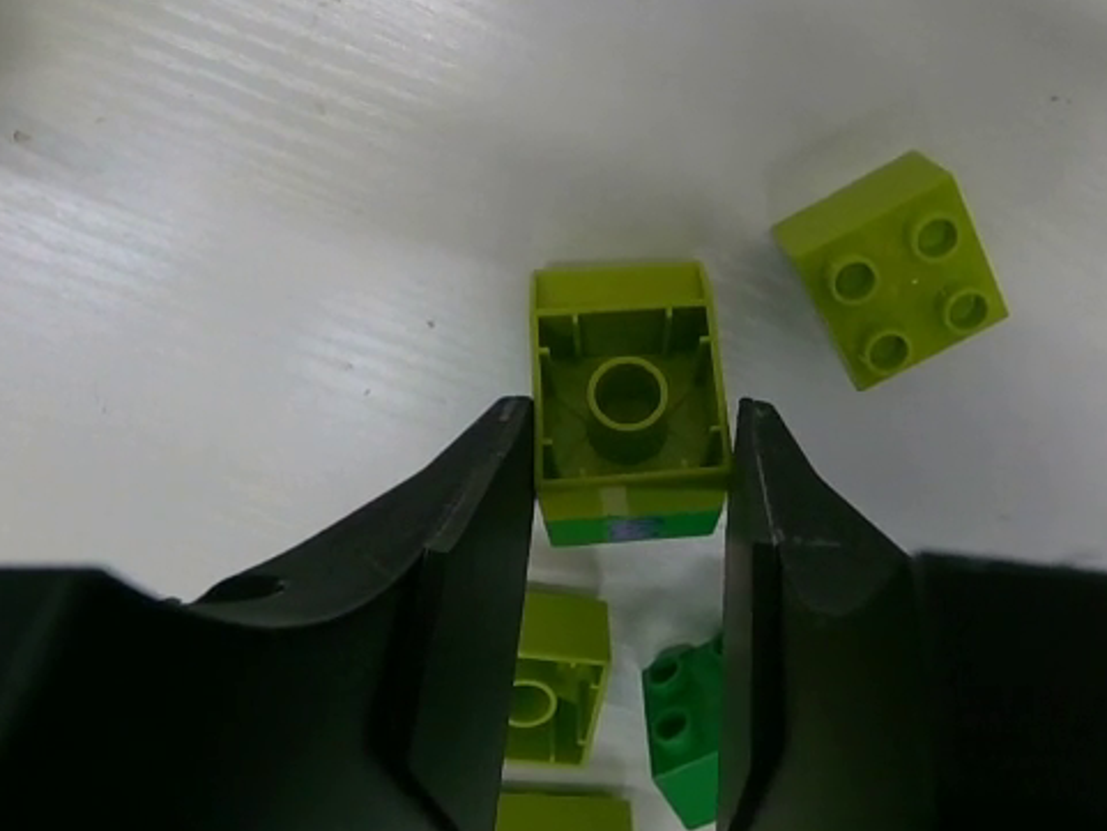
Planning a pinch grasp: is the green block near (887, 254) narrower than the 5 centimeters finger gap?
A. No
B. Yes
B
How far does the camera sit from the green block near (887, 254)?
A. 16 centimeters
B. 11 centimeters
A
